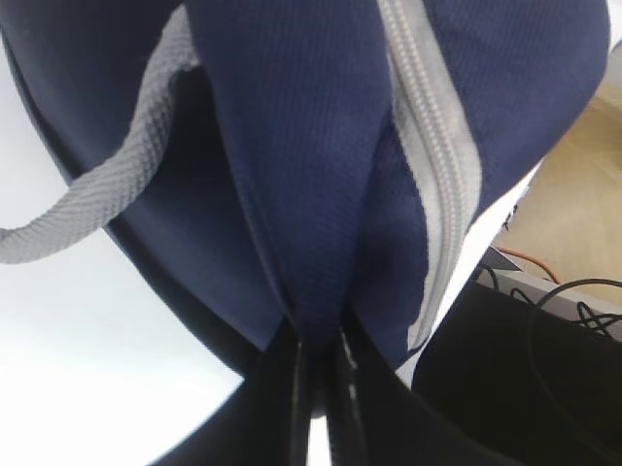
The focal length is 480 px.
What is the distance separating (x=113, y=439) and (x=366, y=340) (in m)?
0.267

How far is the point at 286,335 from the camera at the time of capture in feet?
0.326

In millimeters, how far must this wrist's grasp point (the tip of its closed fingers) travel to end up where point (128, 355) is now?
226

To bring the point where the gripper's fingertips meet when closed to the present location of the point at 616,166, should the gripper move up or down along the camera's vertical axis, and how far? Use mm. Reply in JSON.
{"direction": "up", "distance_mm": 161}

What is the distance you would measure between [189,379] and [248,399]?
9.99 inches

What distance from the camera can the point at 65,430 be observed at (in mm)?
295

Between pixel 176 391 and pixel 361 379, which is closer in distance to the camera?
pixel 361 379

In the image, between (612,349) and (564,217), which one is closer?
(612,349)

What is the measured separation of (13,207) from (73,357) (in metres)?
0.102

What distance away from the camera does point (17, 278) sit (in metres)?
0.300

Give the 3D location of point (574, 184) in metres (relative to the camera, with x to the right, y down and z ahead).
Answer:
(0.644, -0.077, 1.179)

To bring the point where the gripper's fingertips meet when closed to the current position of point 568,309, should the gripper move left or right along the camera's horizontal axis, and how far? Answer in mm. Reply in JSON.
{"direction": "right", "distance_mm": 378}

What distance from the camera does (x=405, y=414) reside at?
2.89 inches

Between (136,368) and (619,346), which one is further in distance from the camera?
(619,346)

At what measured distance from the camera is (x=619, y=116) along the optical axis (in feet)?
4.014

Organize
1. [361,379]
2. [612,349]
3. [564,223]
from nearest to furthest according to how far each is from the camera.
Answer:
1. [361,379]
2. [612,349]
3. [564,223]

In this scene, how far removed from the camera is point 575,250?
1152 millimetres

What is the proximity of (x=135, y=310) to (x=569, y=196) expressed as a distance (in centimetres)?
114.1

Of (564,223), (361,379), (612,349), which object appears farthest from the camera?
(564,223)

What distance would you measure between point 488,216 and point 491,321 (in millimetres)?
415

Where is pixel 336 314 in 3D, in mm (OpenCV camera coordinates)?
(6, 21, 104)

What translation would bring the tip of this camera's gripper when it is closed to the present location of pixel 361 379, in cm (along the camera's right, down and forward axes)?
(0.6, -0.7, -3.6)

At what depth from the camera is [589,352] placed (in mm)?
609

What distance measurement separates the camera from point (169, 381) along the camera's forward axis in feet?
1.010

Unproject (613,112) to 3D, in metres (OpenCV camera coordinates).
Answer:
(0.767, -0.265, 1.224)

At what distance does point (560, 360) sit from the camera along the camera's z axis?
0.612 m

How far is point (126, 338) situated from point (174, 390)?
0.148ft
